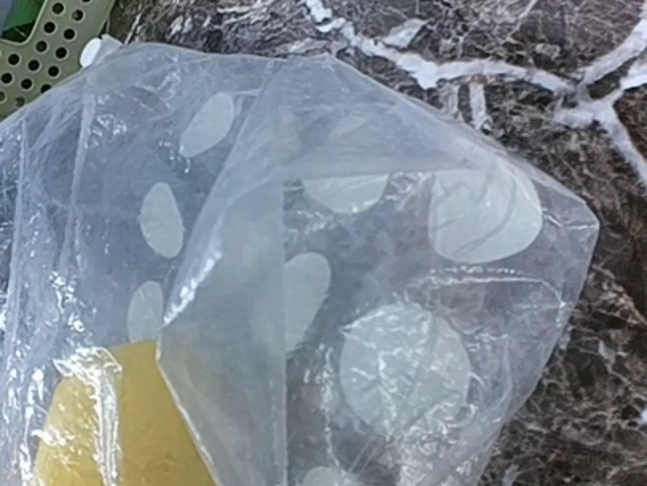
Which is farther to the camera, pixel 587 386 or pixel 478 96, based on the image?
pixel 478 96

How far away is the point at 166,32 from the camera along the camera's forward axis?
0.848 ft

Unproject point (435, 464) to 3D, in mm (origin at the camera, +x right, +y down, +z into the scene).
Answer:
(24, 45, 104)

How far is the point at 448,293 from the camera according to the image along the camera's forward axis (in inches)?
4.34

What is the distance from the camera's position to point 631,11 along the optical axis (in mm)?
94

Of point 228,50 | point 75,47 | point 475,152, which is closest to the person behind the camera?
point 475,152

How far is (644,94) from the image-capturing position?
9.0cm

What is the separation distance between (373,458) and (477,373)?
2.8 cm

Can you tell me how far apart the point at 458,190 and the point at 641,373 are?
0.051m

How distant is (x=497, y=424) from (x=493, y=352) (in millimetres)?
14

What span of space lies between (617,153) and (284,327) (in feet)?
0.263

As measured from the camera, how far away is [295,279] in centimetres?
12.6

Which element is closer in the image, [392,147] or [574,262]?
[574,262]

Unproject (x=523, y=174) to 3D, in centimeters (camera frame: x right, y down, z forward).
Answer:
(4.0, -1.4, 10.5)

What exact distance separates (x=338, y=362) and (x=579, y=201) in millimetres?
60

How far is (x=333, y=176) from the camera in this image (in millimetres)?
127

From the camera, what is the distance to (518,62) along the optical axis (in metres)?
0.112

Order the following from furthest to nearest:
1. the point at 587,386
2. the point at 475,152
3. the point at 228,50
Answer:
the point at 228,50 → the point at 475,152 → the point at 587,386

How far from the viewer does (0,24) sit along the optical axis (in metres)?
0.292

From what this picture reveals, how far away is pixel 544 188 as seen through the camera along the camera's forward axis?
0.101 meters

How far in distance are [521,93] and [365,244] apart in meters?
0.048

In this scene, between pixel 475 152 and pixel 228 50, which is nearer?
pixel 475 152

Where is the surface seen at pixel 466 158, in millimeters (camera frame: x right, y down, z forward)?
(30, -18, 112)
